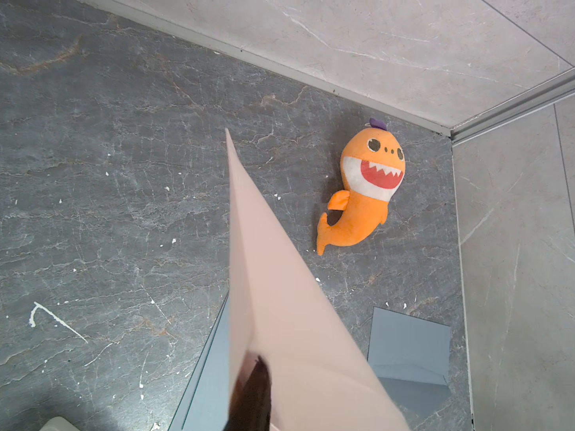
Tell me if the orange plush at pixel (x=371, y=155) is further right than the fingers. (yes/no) Yes
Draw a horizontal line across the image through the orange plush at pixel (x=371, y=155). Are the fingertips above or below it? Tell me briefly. In the image, the fingertips are below the orange plush at pixel (x=371, y=155).
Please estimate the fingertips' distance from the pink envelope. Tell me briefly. About 27 mm from the pink envelope.
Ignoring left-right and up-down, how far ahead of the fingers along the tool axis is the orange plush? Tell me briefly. Approximately 377 mm.
